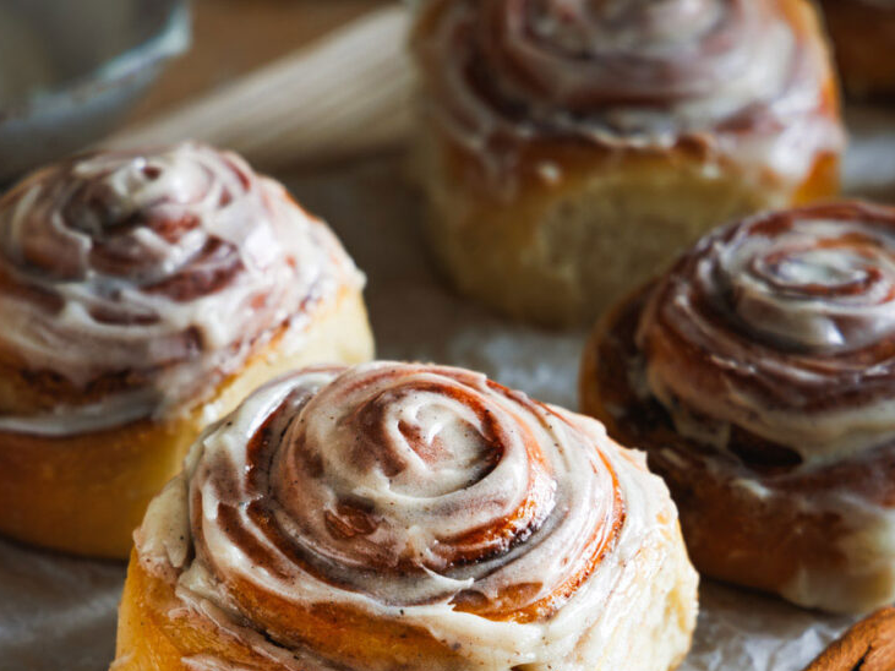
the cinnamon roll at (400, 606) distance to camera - 16.3 inches
